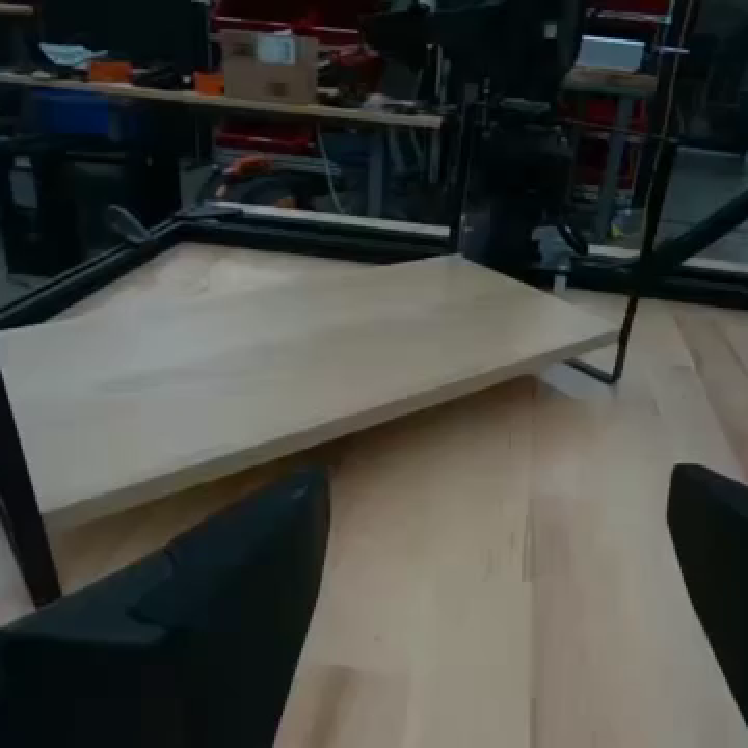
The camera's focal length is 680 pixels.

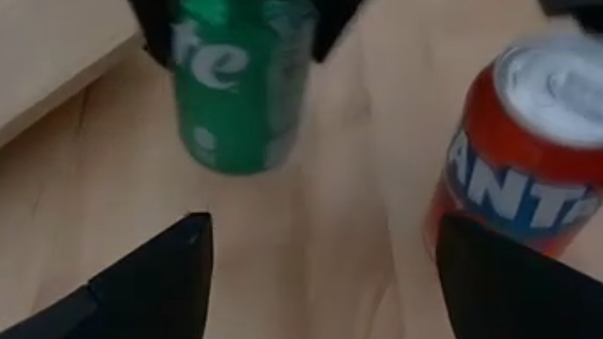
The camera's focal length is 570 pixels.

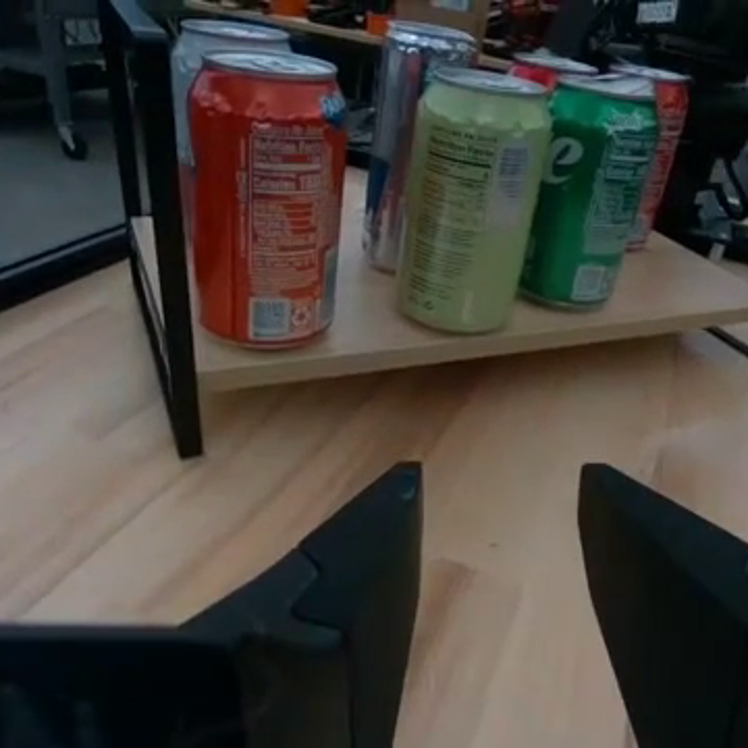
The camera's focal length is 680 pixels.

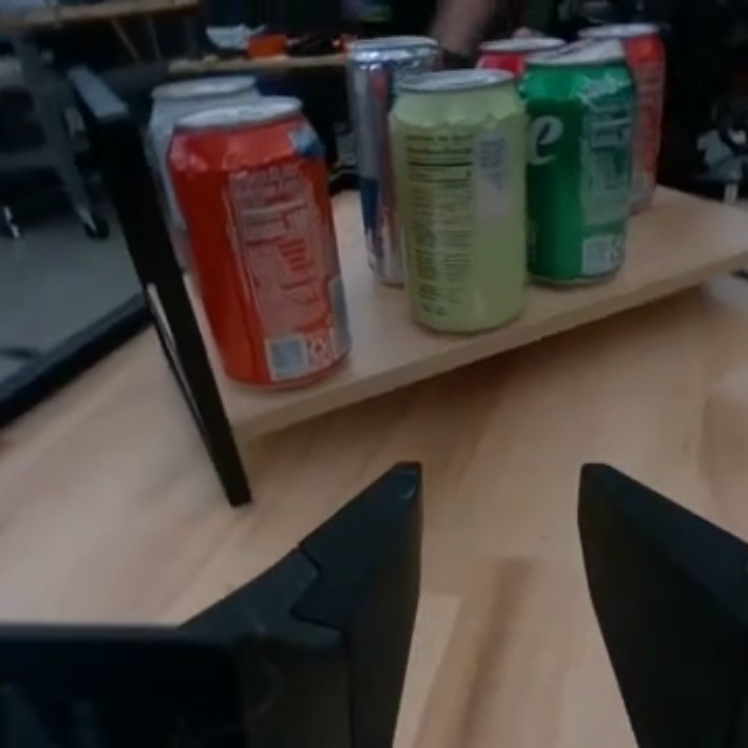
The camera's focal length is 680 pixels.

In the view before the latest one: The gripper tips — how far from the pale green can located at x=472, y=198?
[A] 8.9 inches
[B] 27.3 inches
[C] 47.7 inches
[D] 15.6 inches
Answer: A
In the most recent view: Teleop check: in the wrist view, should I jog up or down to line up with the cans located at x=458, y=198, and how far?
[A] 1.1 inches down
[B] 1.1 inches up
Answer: B
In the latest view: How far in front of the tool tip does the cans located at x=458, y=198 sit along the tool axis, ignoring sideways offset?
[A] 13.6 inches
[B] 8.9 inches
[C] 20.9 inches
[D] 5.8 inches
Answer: B
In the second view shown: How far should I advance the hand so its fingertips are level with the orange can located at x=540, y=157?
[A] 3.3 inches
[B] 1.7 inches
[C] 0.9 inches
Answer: A
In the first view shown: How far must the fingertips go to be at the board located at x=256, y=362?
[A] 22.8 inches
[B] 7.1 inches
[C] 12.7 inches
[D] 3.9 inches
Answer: C
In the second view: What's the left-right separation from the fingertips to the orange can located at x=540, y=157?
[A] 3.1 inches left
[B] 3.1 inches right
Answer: B
